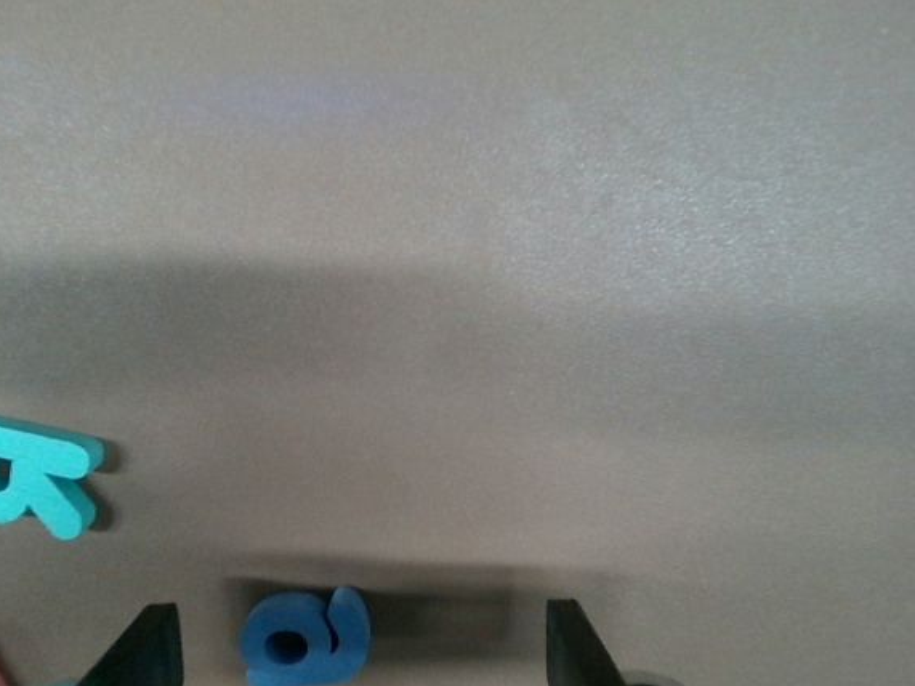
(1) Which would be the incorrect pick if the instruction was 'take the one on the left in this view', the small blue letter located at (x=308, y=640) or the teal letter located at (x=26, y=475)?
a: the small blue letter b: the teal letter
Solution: a
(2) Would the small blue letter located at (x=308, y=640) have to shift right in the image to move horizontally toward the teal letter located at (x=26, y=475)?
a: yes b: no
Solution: b
